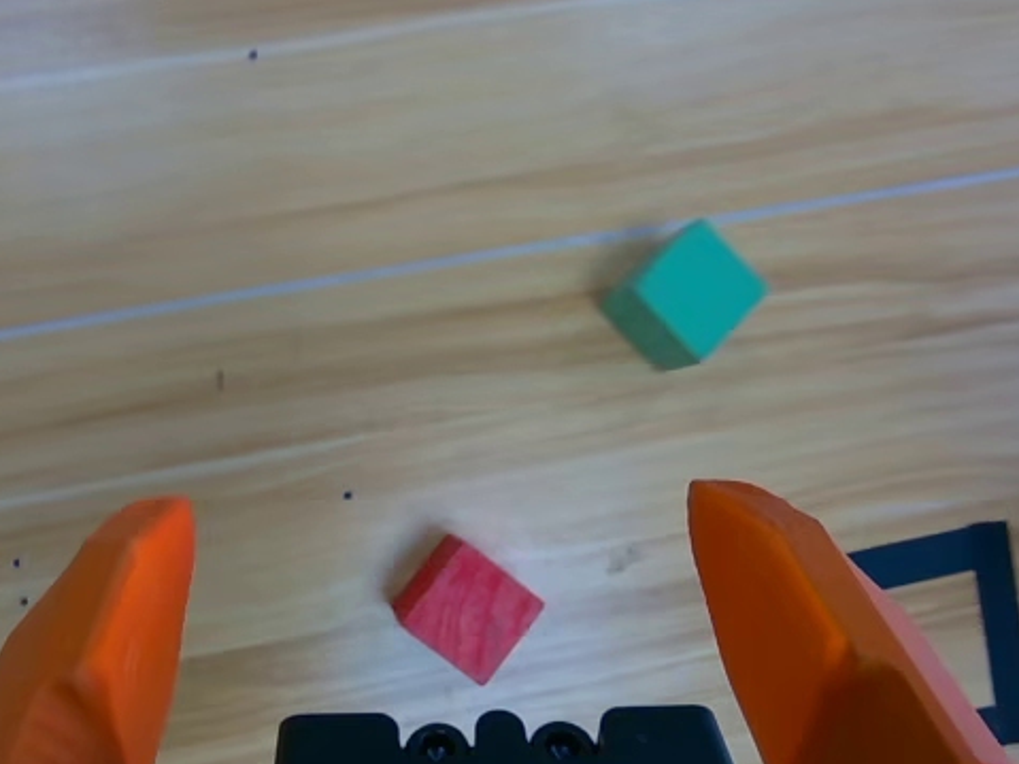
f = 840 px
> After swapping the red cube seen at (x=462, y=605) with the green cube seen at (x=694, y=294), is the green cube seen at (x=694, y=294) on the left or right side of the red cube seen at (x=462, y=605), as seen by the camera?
left
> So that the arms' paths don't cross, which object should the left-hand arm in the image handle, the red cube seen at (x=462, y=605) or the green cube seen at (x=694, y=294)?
the red cube
